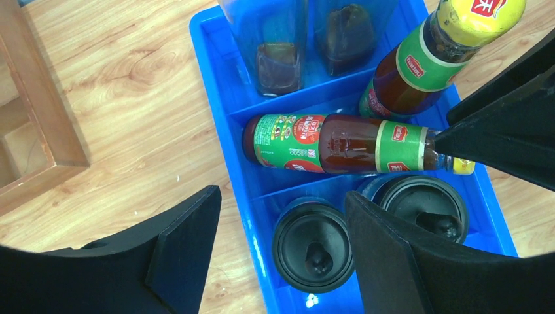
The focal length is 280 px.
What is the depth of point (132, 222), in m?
0.327
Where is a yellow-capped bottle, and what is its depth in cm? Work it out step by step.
Location: (417, 71)
Endpoints: (415, 29), (458, 73)
Size in pixels = √((458 − 415)² + (73 − 29)²) = 62 px
True size ≈ 3.6 cm
Depth = focal length × true size ÷ size in pixels = 280 × 3.6 ÷ 62 = 16.3 cm
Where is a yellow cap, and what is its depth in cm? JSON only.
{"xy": [474, 21], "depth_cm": 12.9}
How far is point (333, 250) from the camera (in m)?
0.194
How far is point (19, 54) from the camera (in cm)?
32.0
